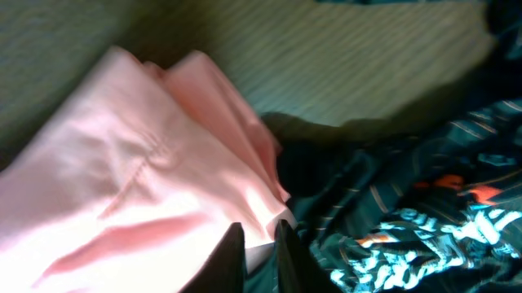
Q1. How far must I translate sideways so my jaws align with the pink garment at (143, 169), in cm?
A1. The left/right gap between the gripper fingers and the pink garment at (143, 169) measures 6.3 cm left.

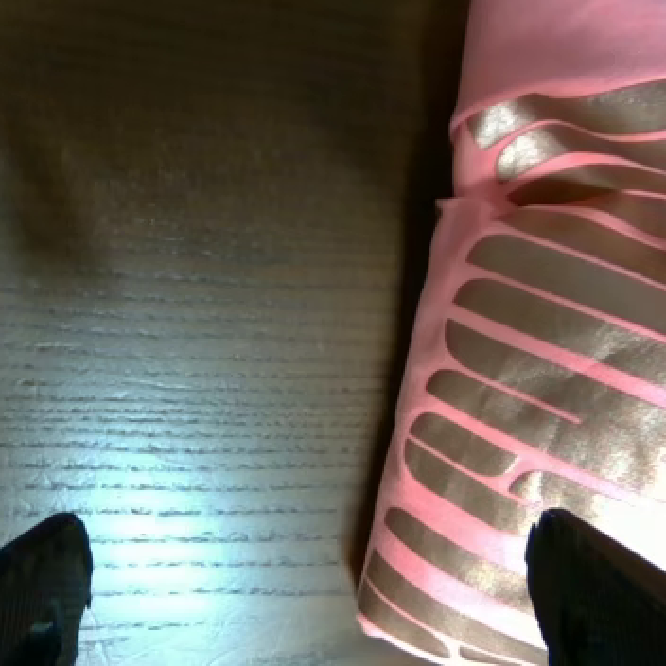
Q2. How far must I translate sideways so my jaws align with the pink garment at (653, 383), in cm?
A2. The left/right gap between the gripper fingers and the pink garment at (653, 383) measures 7.4 cm right.

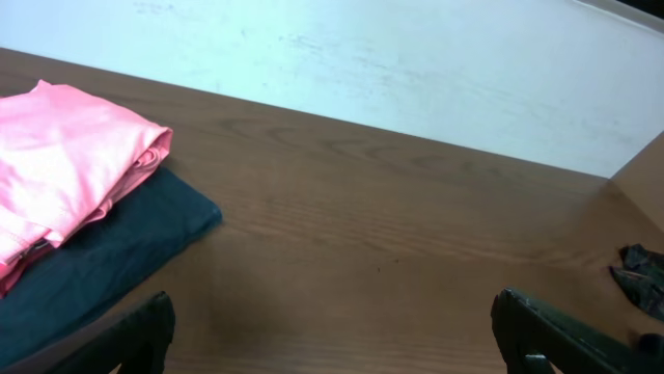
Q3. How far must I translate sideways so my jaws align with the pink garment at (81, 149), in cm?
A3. The left/right gap between the gripper fingers and the pink garment at (81, 149) measures 24.2 cm left.

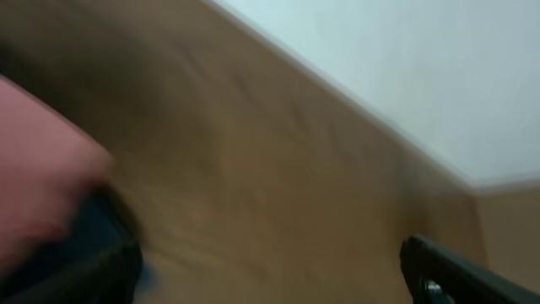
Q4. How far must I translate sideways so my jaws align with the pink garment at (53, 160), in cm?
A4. The left/right gap between the gripper fingers and the pink garment at (53, 160) measures 10.6 cm left.

